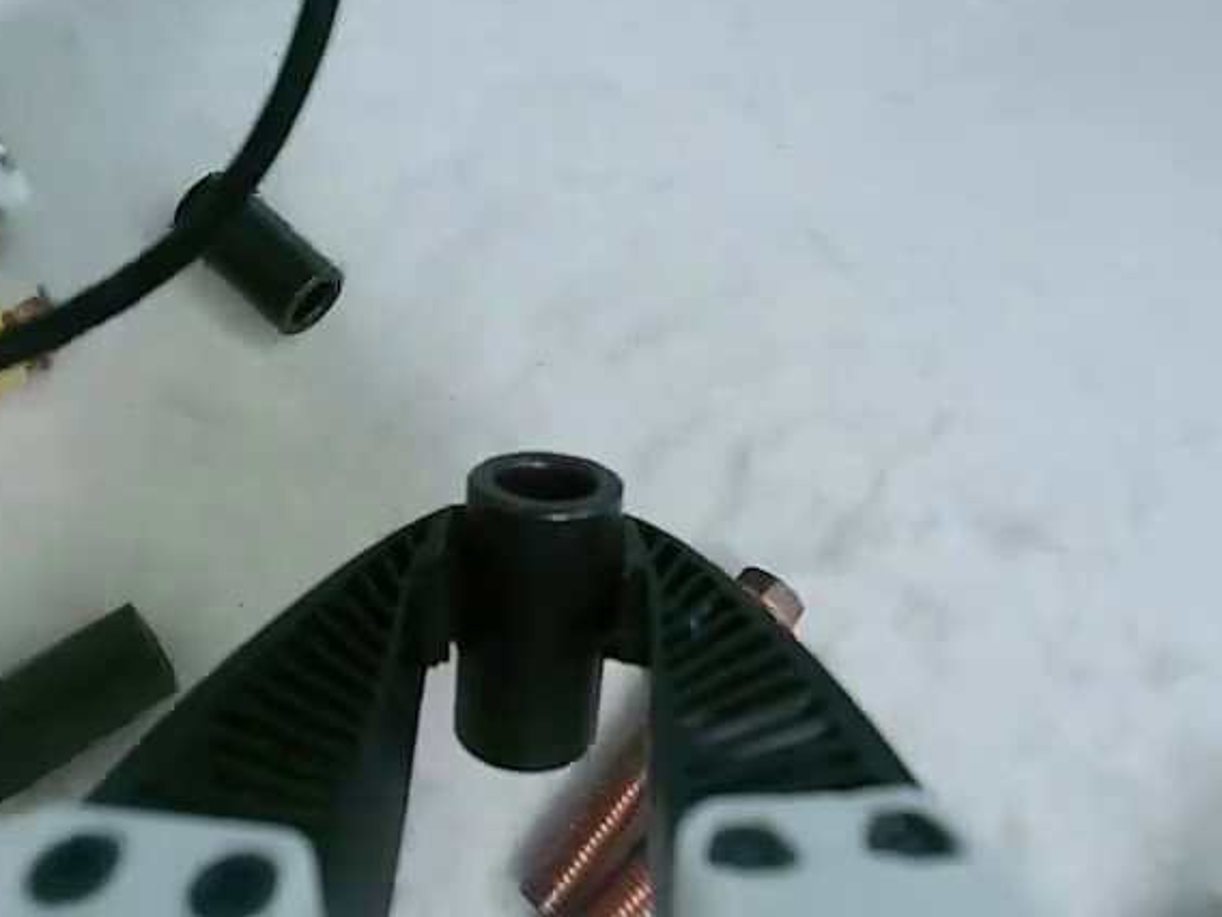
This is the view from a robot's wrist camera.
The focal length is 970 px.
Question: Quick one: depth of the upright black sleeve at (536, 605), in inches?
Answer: 4.9 inches.

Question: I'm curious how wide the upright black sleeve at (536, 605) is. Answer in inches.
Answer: I'd say 0.9 inches.

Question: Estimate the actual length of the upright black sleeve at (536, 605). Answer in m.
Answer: It's about 0.043 metres long.

